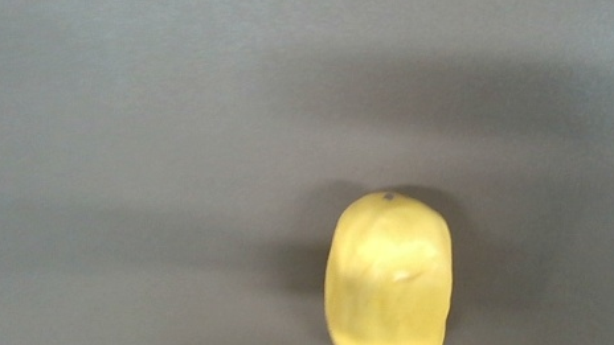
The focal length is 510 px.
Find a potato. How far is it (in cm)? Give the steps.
Pixel: (388, 284)
Opposite edges: (325, 282), (452, 292)
Size in the image = √((452 - 325)² + (292 - 282)²) = 127 px
Real size ≈ 5.5 cm
Distance from the camera = focal length × real size / size in the image = 510 × 5.5 / 127 = 22.1 cm
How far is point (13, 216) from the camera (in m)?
0.25
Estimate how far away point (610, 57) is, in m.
0.23
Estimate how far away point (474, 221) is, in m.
0.26
